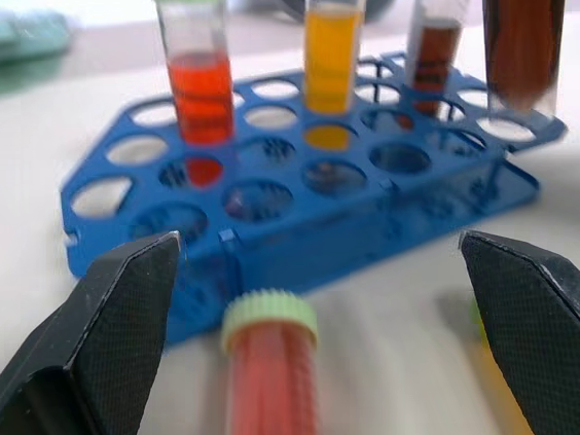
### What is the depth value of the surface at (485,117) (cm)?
21.8

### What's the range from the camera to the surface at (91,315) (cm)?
6.1

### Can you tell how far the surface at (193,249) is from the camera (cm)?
14.1

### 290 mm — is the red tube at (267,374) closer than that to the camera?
Yes

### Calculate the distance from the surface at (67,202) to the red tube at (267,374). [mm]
106

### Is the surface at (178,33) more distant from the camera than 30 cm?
No

